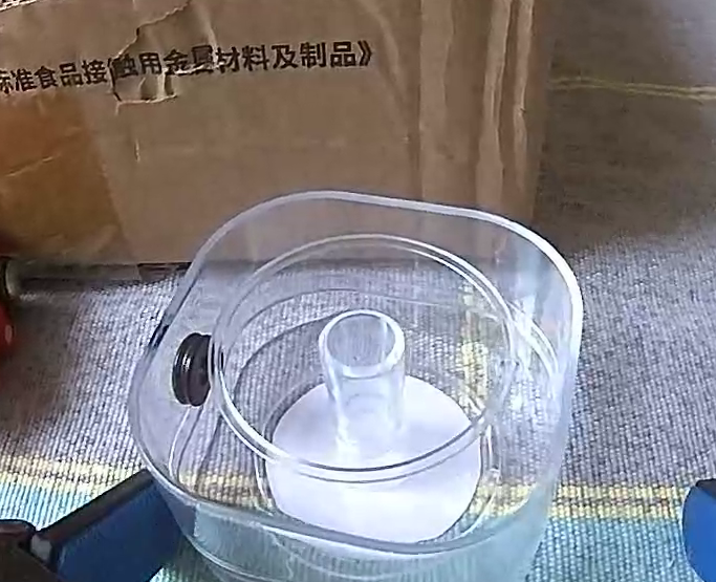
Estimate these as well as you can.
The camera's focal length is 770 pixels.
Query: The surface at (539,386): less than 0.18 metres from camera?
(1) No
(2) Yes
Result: (2)
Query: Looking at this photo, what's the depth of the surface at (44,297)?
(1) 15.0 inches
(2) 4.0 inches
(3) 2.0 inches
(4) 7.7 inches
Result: (4)
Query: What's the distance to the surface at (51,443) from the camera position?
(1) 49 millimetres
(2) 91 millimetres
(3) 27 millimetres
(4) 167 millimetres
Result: (4)
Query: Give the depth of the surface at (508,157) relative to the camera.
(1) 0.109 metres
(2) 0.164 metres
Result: (2)
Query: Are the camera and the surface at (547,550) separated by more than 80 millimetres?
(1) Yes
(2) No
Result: (1)
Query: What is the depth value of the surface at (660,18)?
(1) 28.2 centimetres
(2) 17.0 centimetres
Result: (1)
